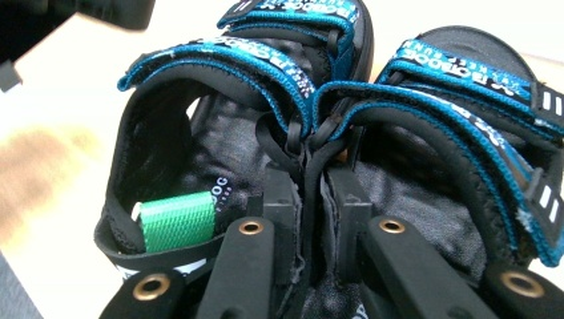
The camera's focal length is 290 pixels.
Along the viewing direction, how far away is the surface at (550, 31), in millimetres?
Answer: In this image, the depth of the surface at (550, 31) is roughly 188 mm.
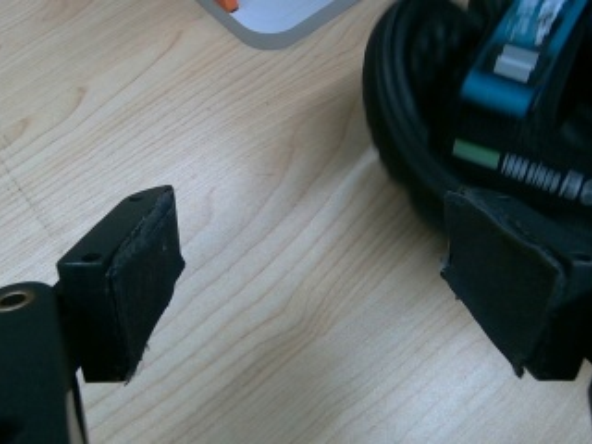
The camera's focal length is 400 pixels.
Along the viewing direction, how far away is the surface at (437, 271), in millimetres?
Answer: In this image, the depth of the surface at (437, 271) is roughly 184 mm.
